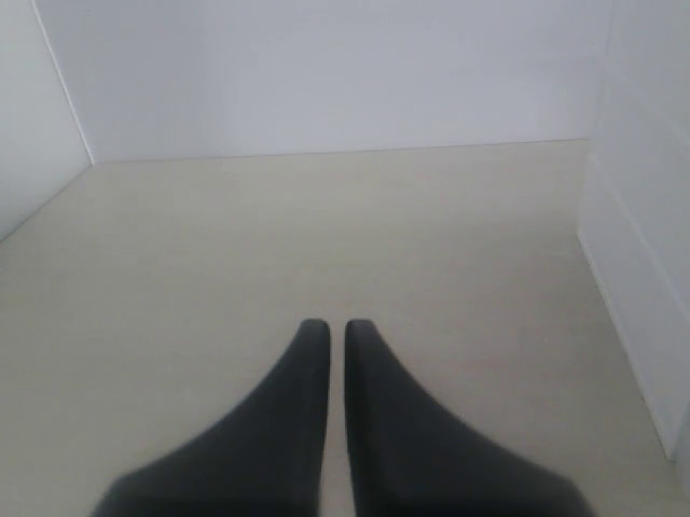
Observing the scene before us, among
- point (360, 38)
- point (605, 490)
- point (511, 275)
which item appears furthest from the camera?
point (360, 38)

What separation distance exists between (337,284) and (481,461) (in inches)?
15.18

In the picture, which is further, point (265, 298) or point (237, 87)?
point (237, 87)

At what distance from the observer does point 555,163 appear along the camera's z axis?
0.60 metres

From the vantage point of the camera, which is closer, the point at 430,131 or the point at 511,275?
the point at 511,275

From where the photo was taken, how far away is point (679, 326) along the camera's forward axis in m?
0.28

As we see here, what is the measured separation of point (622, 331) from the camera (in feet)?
1.20

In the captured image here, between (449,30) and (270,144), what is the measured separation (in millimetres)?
266

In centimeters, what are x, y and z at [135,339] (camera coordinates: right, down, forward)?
(-16.5, 8.4, 42.4)

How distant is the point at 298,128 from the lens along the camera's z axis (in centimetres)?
69.4

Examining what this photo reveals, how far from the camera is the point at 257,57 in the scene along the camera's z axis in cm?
65.1

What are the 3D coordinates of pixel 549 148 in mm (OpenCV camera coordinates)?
(247, -104, 640)

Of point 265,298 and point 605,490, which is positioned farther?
point 265,298

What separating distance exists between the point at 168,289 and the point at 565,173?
426mm

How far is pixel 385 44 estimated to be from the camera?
628 millimetres

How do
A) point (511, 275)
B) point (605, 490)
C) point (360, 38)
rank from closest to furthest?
point (605, 490) < point (511, 275) < point (360, 38)

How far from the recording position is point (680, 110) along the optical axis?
283 mm

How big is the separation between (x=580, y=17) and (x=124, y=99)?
0.56 meters

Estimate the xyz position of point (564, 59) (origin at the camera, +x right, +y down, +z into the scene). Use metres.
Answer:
(0.255, -0.201, 0.616)

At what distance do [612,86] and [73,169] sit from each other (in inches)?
25.42

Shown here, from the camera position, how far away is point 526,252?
0.46m

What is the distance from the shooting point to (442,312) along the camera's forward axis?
40.8 cm

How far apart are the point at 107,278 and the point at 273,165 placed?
263 millimetres
